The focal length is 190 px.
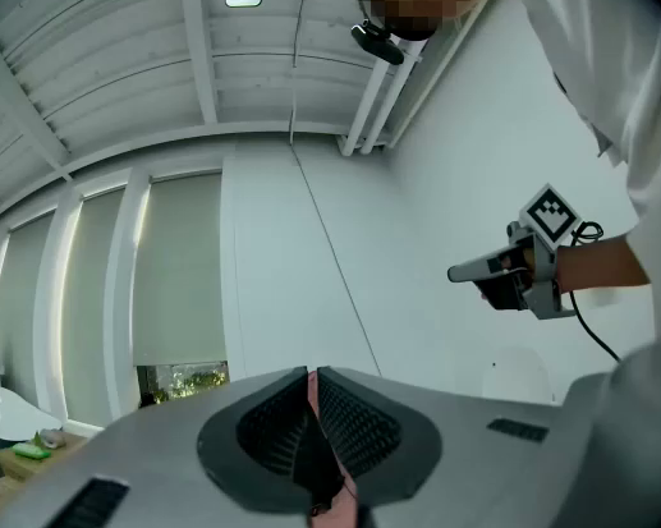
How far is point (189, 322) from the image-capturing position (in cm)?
110.9

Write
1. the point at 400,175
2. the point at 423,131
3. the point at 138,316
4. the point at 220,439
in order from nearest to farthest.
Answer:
the point at 220,439 → the point at 138,316 → the point at 423,131 → the point at 400,175

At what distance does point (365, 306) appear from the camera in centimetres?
127.7

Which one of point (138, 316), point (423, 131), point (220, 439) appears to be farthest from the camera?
point (423, 131)

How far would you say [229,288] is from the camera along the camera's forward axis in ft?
3.527

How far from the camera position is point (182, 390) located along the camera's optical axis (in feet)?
3.604

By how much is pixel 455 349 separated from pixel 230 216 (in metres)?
2.006

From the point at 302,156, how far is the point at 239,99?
2.574 feet

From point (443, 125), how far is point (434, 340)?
168.4 cm

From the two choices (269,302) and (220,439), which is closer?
(220,439)

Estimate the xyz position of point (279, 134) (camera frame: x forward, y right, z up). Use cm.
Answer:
(167.1, -48.3, 129.3)

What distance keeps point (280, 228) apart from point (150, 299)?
1138mm

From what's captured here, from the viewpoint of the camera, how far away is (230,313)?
102.8 cm

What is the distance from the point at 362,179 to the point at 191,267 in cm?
163.3

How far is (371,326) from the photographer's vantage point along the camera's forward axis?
4.071 ft

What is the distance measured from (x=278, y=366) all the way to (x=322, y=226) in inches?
38.91

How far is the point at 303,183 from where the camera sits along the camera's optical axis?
4.952 feet

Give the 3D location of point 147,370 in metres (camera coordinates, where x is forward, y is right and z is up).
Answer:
(1.037, -1.467, -0.872)

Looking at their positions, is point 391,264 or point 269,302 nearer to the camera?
point 269,302

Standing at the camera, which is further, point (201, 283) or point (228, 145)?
point (228, 145)

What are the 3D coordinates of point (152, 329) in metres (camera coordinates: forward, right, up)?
(1.008, -1.264, -0.470)

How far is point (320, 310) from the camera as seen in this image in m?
1.192

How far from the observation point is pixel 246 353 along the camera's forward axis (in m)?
0.990
